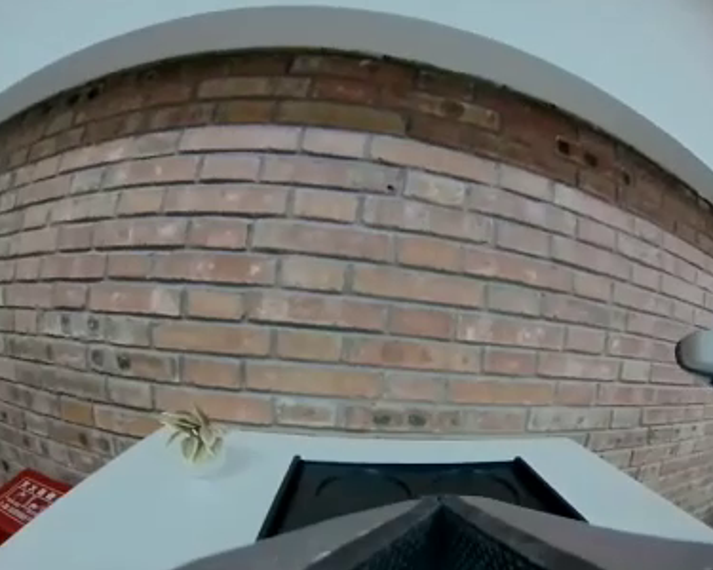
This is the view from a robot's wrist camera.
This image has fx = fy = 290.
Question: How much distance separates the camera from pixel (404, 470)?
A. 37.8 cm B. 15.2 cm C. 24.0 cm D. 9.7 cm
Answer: C. 24.0 cm

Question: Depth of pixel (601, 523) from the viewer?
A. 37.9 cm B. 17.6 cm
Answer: B. 17.6 cm

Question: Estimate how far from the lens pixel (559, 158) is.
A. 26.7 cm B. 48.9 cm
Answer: B. 48.9 cm

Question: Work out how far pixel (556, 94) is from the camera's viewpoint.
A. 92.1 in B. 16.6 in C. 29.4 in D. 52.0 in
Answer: B. 16.6 in

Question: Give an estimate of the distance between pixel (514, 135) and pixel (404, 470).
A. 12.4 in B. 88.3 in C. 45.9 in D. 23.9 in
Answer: D. 23.9 in

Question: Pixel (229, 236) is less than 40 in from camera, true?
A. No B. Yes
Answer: B. Yes

